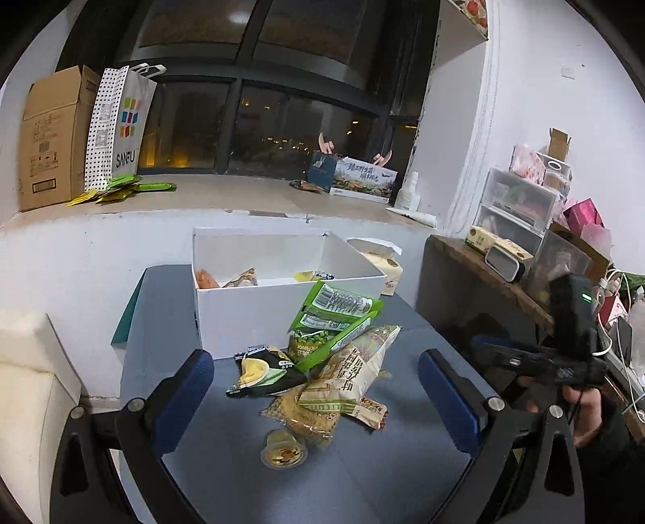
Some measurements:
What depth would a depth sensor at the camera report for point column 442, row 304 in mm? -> about 1088 mm
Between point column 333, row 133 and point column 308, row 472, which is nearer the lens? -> point column 308, row 472
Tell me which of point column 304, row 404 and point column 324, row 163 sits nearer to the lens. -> point column 304, row 404
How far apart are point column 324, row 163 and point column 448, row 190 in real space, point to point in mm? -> about 492 mm
